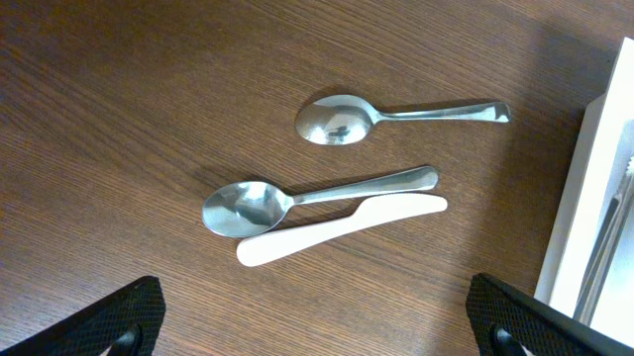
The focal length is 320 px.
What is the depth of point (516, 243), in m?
0.272
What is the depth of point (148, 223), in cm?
24.5
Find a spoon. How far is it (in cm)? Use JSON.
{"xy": [335, 122], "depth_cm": 26.5}
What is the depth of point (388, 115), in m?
0.274
